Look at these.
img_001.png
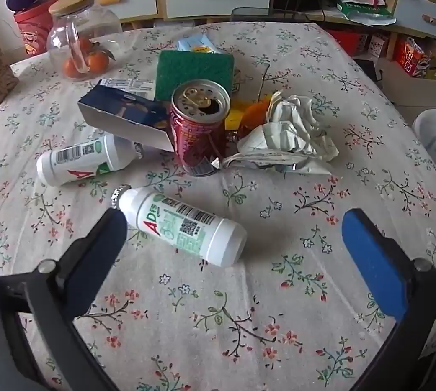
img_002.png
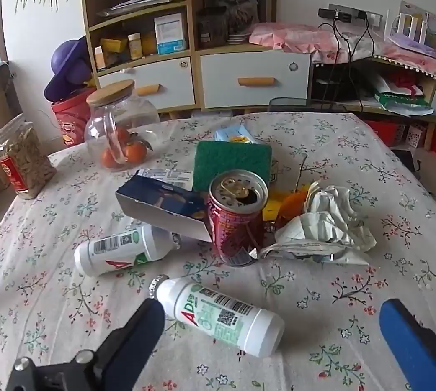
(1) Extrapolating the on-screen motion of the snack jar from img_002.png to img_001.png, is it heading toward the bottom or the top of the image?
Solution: the top
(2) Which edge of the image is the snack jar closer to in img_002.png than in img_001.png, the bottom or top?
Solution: bottom
